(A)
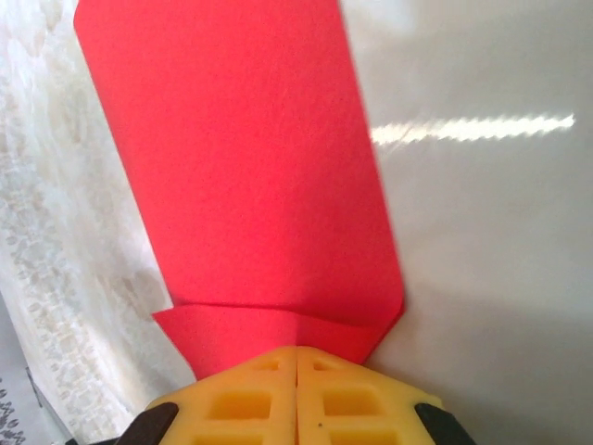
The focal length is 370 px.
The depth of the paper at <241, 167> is 3.6 inches.
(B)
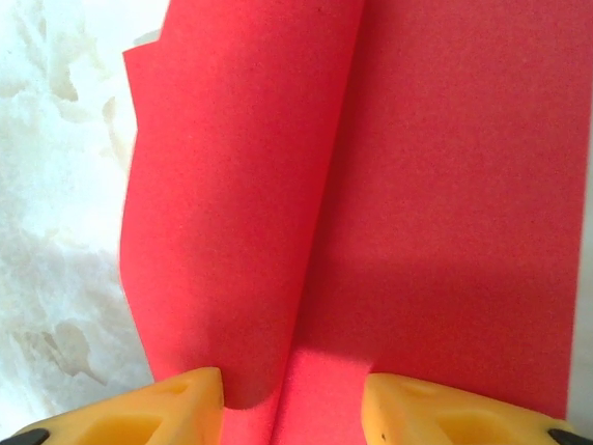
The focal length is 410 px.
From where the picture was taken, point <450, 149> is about 2.7 inches away.
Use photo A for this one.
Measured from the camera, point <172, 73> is 3.9 inches away.
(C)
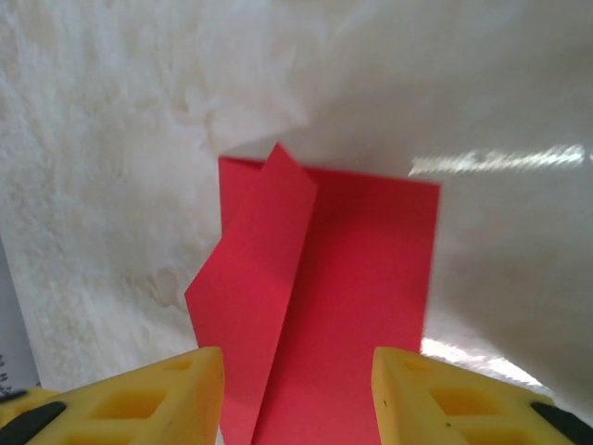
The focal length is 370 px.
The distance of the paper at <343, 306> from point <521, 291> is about 2.2 inches.
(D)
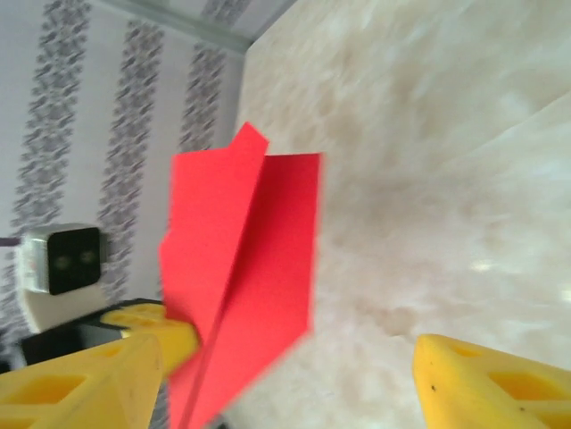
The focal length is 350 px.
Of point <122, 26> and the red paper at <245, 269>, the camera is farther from point <122, 26>.
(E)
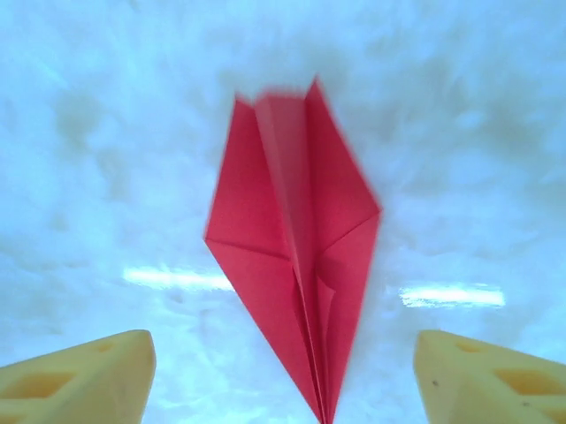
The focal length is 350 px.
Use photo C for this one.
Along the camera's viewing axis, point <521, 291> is 3.5 inches out.
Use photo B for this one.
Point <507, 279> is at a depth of 2.7 inches.
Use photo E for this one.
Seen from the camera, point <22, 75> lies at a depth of 9.7 inches.
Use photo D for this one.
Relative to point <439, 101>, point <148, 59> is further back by 15.9 inches.
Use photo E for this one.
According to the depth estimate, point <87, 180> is 9.1 inches from the camera.
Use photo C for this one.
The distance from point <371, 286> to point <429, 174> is 1.6 inches.
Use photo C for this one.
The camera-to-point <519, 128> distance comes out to 3.3 inches.
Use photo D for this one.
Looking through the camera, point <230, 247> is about 7.1 inches away.
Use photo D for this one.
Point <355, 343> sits 13.2 inches from the camera.
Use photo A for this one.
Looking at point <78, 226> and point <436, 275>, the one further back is point <78, 226>.
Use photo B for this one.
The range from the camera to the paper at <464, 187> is 2.7 inches.
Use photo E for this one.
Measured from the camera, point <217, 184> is 8.7 inches away.
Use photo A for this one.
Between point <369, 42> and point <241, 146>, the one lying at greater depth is point <241, 146>.
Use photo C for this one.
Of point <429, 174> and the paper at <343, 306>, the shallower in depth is point <429, 174>.
